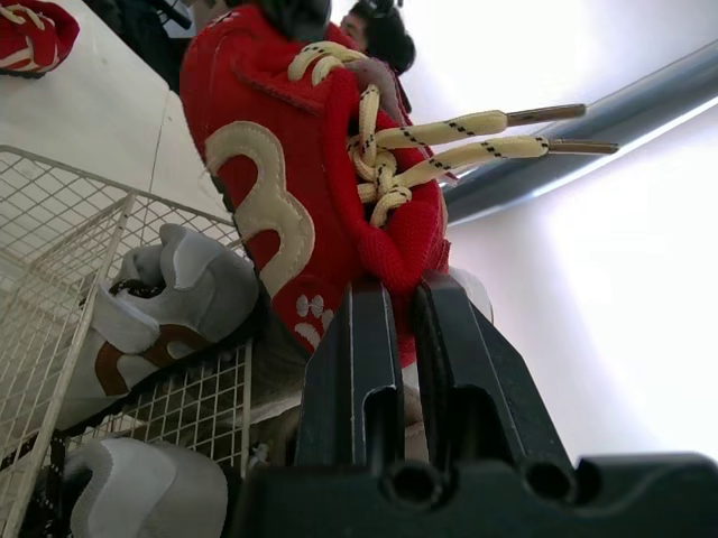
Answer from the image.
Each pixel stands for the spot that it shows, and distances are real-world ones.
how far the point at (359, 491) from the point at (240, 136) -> Close to 4.1 inches.
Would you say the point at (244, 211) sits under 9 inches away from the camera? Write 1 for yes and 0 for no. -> 1
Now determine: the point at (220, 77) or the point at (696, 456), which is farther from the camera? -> Probably the point at (220, 77).
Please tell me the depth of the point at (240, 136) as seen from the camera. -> It's roughly 5.0 inches from the lens.
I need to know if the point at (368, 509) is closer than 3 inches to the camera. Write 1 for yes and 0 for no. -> 1
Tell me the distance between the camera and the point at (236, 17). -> Roughly 6.3 inches.
